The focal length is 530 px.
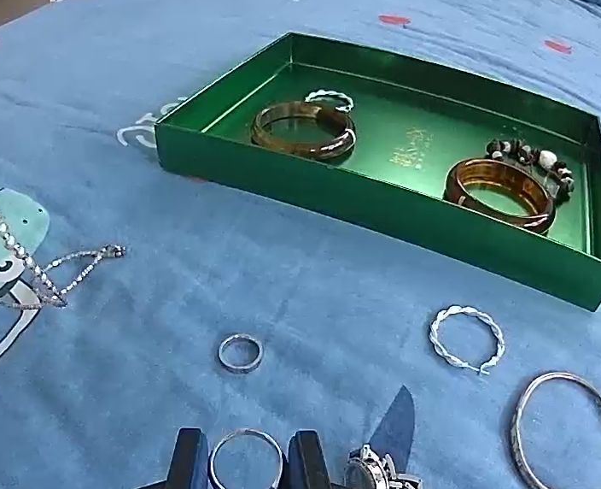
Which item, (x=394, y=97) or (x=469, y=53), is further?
(x=469, y=53)

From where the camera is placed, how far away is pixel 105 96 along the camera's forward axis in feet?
1.490

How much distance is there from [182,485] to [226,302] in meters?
0.179

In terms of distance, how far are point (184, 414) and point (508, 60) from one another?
56.8cm

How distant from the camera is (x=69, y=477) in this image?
195 mm

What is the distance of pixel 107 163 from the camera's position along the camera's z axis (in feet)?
1.197

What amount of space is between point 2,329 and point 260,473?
16.7 cm

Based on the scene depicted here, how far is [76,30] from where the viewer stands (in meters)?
0.642

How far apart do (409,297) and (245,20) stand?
0.493 m

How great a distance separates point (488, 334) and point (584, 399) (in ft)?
0.202

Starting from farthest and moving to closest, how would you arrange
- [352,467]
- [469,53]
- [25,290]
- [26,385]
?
[469,53] > [25,290] > [26,385] > [352,467]

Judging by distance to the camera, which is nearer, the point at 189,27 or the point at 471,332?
the point at 471,332

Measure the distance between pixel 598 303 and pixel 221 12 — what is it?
0.590m

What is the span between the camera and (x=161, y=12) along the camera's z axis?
2.209 ft

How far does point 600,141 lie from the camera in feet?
1.233

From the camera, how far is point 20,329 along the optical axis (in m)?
0.255

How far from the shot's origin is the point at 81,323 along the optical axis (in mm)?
258

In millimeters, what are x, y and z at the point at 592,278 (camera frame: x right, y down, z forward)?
(165, 14, 263)

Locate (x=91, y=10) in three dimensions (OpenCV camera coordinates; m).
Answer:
(-0.311, -0.373, 0.717)

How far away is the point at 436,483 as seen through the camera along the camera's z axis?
198 millimetres

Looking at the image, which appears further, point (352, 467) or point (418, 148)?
point (418, 148)

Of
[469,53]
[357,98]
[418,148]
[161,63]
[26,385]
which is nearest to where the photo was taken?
[26,385]

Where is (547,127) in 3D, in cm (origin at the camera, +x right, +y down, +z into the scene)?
(22.3, -10.9, 43.2)
